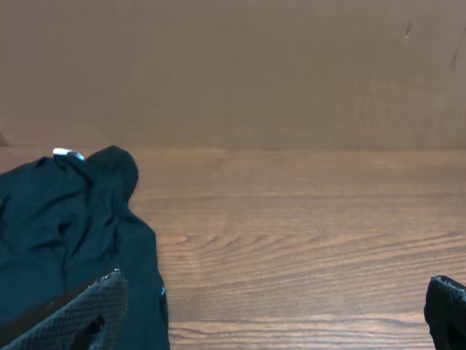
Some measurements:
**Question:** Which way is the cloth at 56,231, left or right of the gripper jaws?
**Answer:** left

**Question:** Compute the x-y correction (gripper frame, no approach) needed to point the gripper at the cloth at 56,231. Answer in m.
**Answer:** left 0.234 / down 0.126

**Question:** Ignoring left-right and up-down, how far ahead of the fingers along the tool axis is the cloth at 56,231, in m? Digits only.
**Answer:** 0.199

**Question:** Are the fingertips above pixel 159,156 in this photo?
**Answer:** no

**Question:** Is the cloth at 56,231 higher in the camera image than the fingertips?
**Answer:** yes

